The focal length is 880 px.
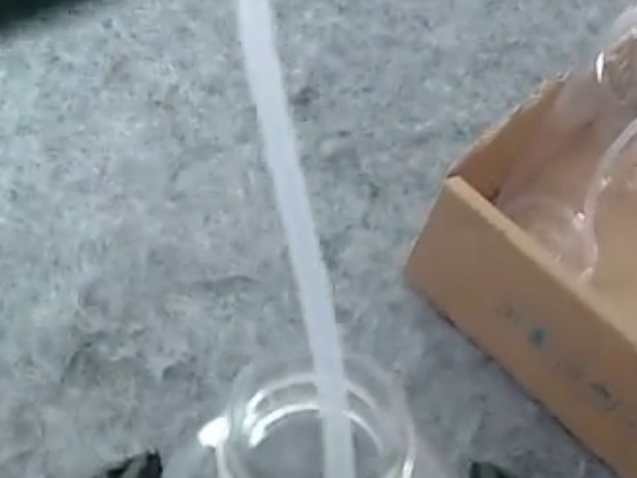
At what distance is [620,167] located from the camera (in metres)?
0.273

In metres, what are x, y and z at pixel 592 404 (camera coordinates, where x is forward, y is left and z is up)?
(0.252, -0.078, -0.047)

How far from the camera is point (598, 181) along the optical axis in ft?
0.936

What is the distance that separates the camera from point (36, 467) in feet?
0.781

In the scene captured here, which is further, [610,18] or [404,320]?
[610,18]

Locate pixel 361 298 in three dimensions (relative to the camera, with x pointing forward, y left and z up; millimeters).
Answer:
(292, -14, -20)

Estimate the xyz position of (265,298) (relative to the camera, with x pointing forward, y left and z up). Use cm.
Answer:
(28.4, 1.7, -1.9)

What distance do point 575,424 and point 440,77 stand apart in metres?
0.154

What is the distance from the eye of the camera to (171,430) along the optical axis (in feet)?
0.825

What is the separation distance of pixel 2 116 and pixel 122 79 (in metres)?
0.045

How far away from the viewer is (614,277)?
1.011 feet

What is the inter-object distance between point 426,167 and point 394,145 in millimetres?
14

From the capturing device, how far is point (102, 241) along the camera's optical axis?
0.286 meters

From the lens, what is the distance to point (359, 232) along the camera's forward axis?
308mm

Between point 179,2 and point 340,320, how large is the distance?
0.150 meters

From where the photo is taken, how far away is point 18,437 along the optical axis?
0.795 ft

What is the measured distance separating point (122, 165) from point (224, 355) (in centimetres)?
8.1

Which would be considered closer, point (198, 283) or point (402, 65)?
point (198, 283)

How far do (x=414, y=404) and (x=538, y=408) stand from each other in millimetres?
39

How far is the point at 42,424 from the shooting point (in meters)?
0.246
